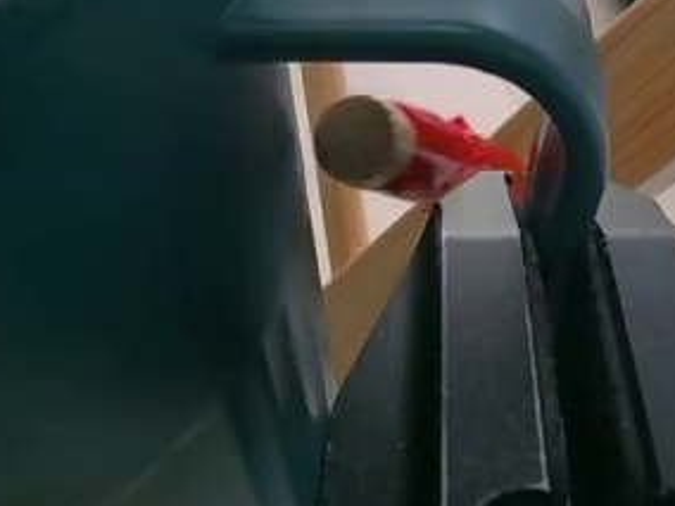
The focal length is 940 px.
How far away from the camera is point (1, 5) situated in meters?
0.05

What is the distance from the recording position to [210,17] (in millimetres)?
68

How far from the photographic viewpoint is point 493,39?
66mm

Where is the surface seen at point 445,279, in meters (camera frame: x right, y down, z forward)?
(0.009, 0.002, 0.074)

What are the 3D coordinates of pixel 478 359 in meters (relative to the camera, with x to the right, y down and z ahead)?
(0.010, 0.007, 0.066)

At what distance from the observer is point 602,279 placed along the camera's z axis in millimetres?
74

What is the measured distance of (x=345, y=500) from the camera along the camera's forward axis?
63 millimetres

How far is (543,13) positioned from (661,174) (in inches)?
3.65

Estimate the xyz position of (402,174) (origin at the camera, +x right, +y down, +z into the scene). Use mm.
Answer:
(8, -10, 115)

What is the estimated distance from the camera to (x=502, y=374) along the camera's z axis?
65 mm

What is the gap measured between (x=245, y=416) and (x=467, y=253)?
0.03 meters

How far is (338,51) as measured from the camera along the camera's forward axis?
0.227 ft

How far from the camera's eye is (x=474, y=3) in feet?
0.22

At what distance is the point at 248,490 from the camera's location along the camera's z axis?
101mm
